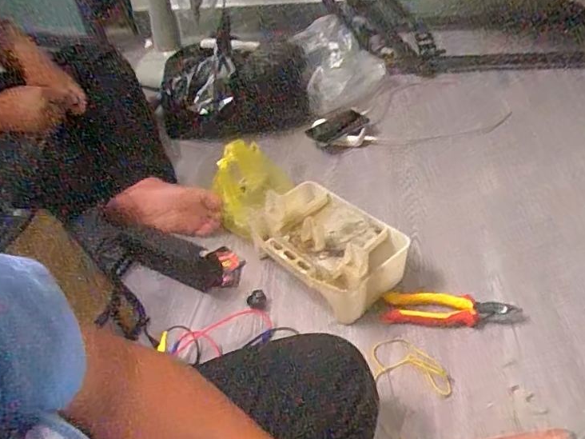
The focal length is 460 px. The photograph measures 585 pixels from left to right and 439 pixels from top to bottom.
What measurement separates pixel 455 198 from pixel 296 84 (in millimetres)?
495

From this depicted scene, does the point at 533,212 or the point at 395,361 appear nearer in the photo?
the point at 395,361

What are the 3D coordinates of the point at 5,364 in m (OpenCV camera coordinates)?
(-0.212, 0.107, 0.336)

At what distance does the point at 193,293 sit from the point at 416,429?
442mm

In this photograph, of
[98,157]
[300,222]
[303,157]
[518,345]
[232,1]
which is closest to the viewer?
[518,345]

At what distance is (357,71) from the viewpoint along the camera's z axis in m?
1.236

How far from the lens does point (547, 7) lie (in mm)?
1241

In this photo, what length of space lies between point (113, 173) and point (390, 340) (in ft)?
2.277

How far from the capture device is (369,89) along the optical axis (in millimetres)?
1310

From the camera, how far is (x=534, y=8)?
4.166 ft

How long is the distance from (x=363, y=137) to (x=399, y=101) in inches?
10.43

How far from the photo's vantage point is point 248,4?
171.9 cm

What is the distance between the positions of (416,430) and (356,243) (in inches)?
11.56

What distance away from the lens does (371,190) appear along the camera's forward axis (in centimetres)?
105.8

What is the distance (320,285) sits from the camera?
2.293 ft

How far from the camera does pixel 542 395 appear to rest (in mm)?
627

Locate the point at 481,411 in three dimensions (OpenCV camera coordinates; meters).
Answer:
(0.252, 0.255, 0.623)

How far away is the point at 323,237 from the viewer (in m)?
0.773

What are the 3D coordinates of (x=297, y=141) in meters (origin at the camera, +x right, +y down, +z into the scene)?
(0.012, -0.188, 1.113)

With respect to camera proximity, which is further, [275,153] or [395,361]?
[275,153]

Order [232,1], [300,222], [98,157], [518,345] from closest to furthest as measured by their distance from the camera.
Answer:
[518,345]
[300,222]
[98,157]
[232,1]

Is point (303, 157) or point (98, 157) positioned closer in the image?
point (98, 157)

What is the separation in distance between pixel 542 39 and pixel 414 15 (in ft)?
1.233
